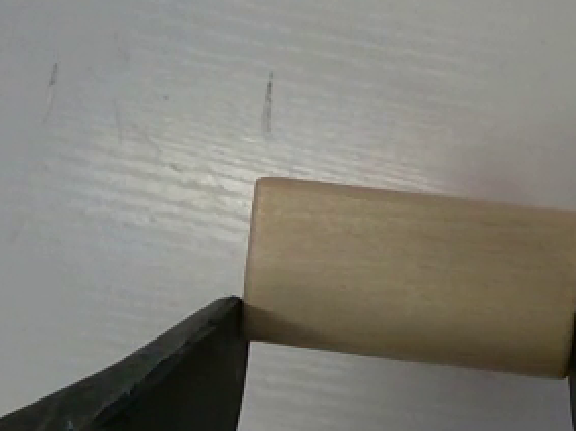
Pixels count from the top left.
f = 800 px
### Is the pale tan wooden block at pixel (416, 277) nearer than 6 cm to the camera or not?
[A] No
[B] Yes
A

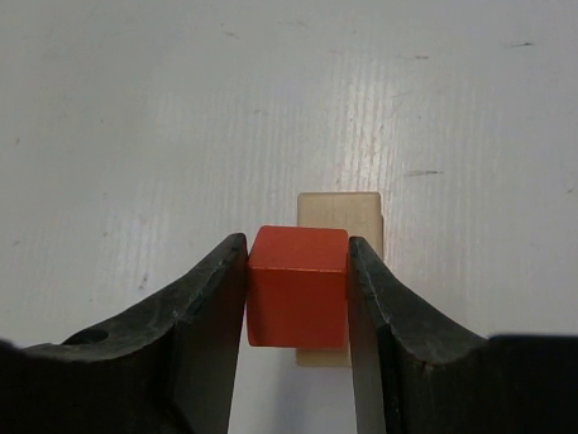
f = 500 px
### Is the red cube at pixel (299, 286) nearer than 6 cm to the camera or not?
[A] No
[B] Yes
A

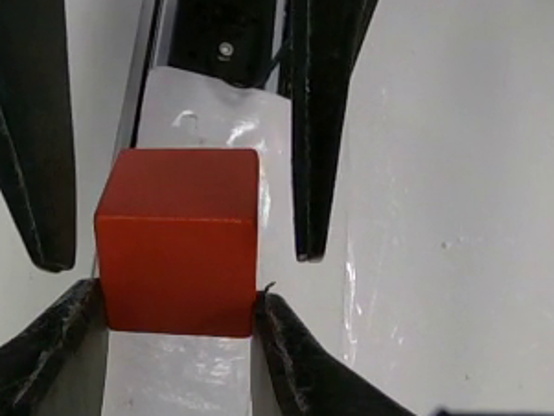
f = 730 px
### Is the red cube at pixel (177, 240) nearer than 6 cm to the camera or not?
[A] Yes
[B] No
B

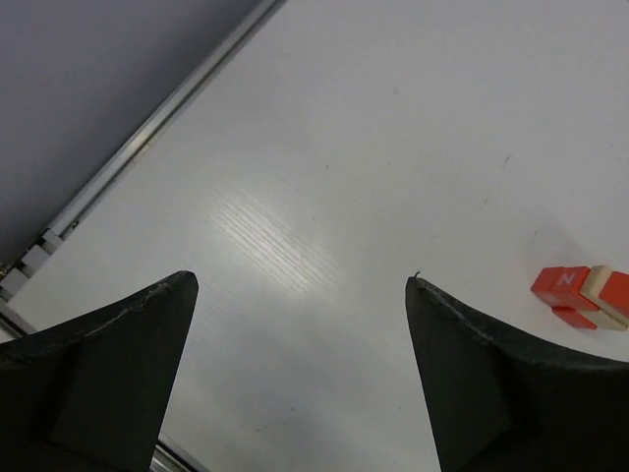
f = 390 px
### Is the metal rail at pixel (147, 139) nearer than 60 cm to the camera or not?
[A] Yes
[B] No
A

